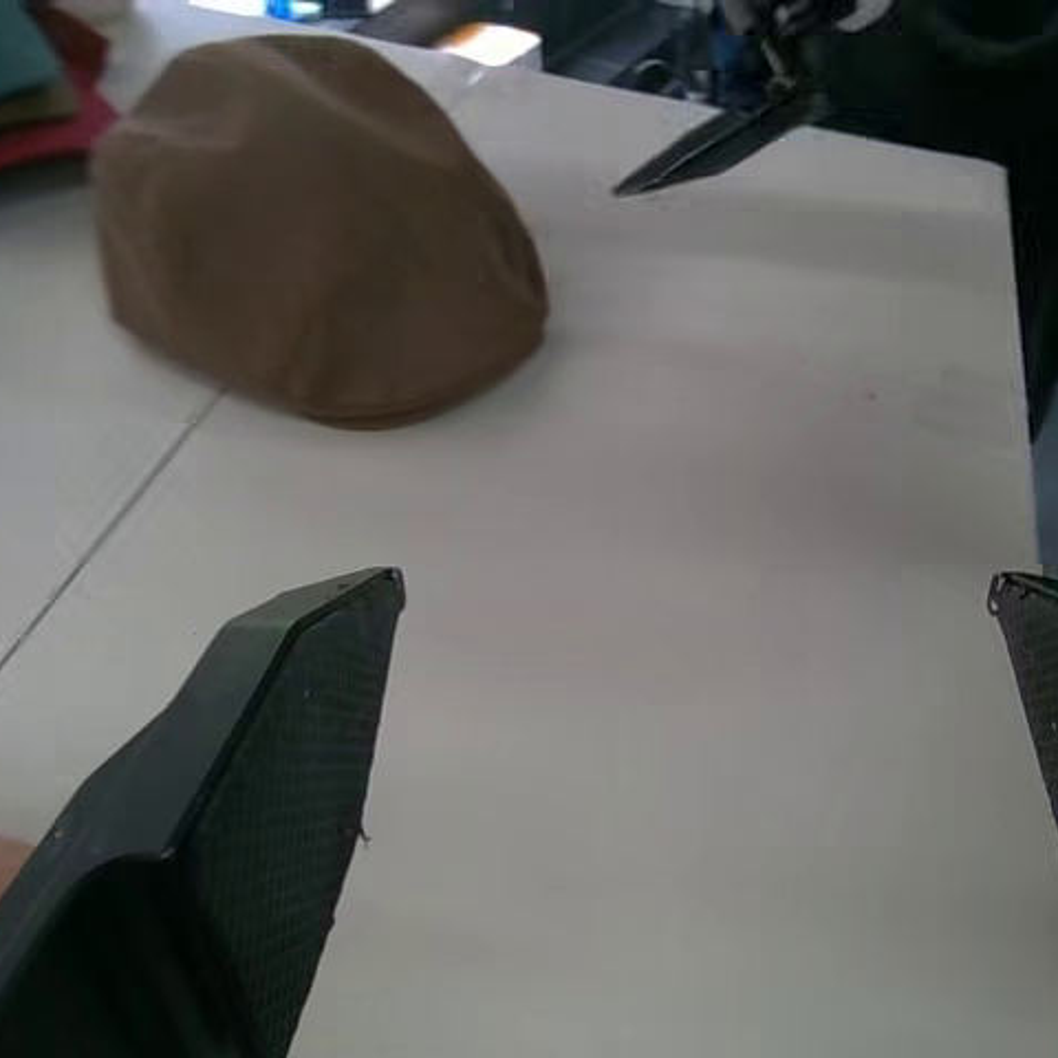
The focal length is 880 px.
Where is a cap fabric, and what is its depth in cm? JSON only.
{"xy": [314, 243], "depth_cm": 39.4}
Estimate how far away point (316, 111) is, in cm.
41.2
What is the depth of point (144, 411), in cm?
41.6
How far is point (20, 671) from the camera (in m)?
0.320
